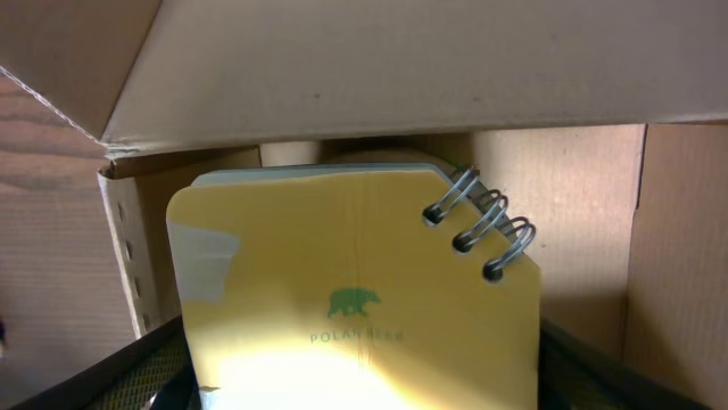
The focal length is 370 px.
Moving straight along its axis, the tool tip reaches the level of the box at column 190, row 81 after 0.025 m.
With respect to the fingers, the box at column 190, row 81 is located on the left.
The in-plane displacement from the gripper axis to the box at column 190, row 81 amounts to 0.043 m to the left and 0.061 m up.
